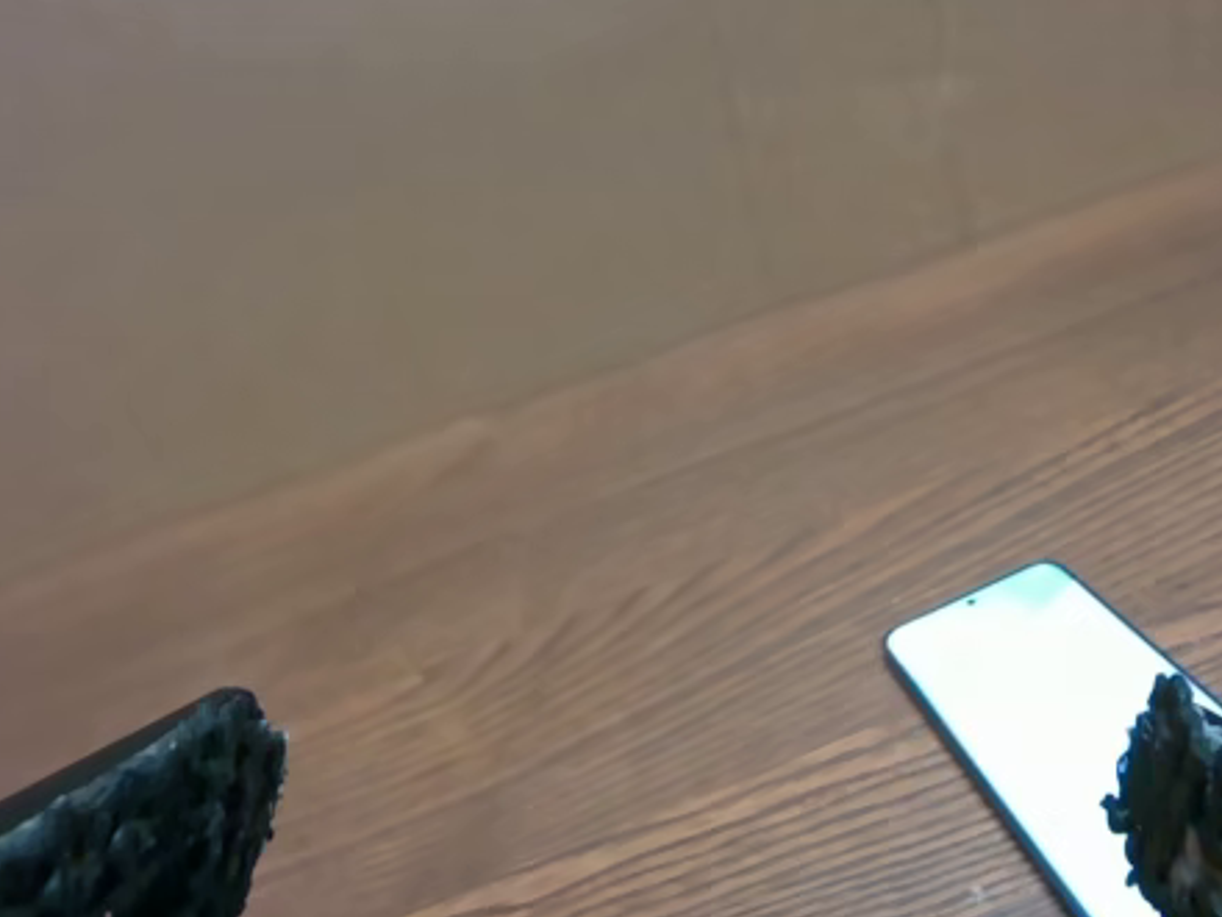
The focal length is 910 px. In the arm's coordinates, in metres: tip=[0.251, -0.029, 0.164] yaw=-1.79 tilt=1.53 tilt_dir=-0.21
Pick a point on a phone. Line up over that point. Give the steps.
Phone: at (1028, 668)
Spot straight below the gripper: below the picture
Error right in the picture ≈ 0.067 m
Error up in the picture ≈ 0.154 m
Picture right, in the arm's axes = (cos(yaw), sin(yaw)) = (cos(-1.79), sin(-1.79)) = (-0.217, -0.976)
Picture up, in the arm's axes = (-sin(yaw), cos(yaw)) = (0.976, -0.217)
Move = error right * picture right + error up * picture up = 0.067 * (-0.217, -0.976) + 0.154 * (0.976, -0.217) = (0.136, -0.099) m
New position = tip + move = (0.251, -0.029) + (0.136, -0.099) = (0.387, -0.128) m
Distance to move = sqrt(0.136^2 + (-0.099)^2) = 0.168 m
Already lined up (within 0.02 m)? 0.168 >= 0.02, so no
